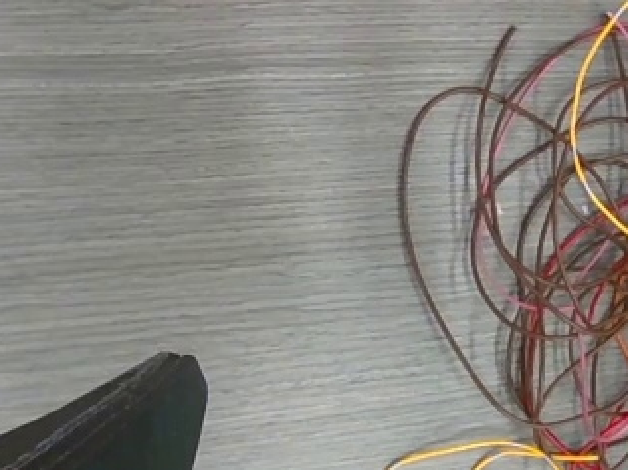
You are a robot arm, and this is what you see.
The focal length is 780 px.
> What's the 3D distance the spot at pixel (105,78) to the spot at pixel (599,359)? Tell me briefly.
Around 20.4 centimetres.
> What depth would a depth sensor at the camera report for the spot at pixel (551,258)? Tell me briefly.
The depth is 28.5 centimetres.
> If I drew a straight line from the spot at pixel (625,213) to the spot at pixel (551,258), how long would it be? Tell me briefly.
That's roughly 3.4 centimetres.
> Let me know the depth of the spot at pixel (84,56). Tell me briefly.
Looks like 26.7 centimetres.
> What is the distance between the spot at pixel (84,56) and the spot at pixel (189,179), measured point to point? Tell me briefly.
About 5.0 centimetres.
